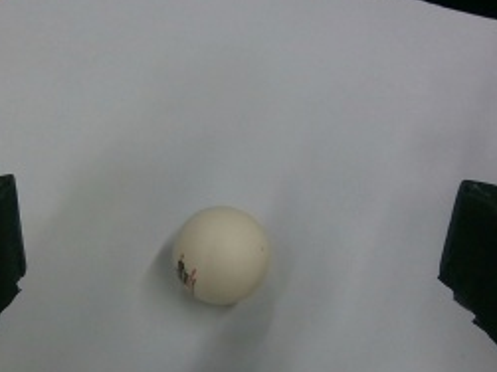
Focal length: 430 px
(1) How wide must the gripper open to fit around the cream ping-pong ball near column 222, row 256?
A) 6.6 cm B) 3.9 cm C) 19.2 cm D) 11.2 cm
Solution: B)
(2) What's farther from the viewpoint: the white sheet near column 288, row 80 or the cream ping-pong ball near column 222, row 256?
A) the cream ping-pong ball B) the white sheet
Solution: B)
